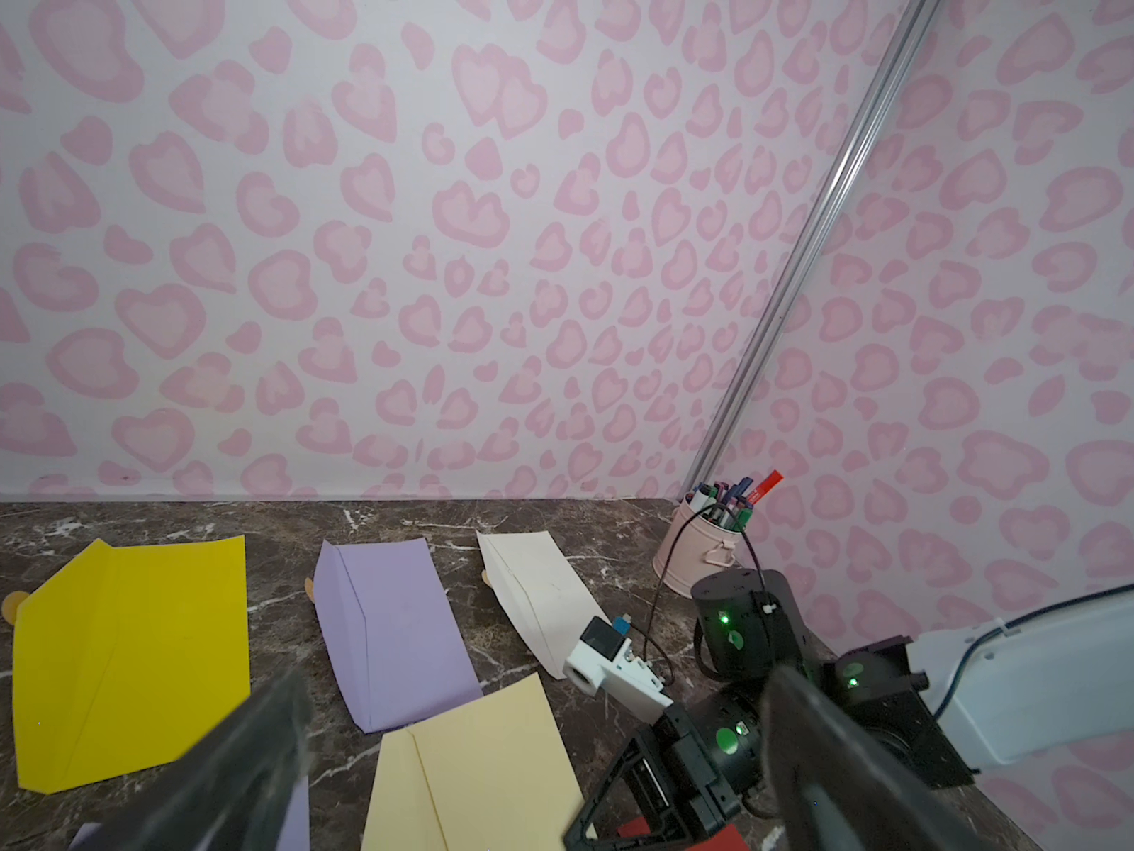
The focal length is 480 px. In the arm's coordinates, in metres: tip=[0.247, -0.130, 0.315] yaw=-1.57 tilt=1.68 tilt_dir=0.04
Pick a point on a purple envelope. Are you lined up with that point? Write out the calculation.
Purple envelope: at (394, 640)
Where the gripper would land, going straight down: below the picture
Error right in the picture ~ -0.041 m
Error up in the picture ~ 0.298 m
Picture right, in the arm's axes = (cos(yaw), sin(yaw)) = (cos(-1.57), sin(-1.57)) = (0.001, -1.000)
Picture up, in the arm's axes = (-sin(yaw), cos(yaw)) = (1.000, 0.001)
Move = error right * picture right + error up * picture up = -0.041 * (0.001, -1.000) + 0.298 * (1.000, 0.001) = (0.298, 0.041) m
New position = tip + move = (0.247, -0.130) + (0.298, 0.041) = (0.545, -0.089) m
Length of the move = sqrt(0.298**2 + 0.041**2) = 0.301 m
Lined up (within 0.02 m)? 0.301 >= 0.02, so no
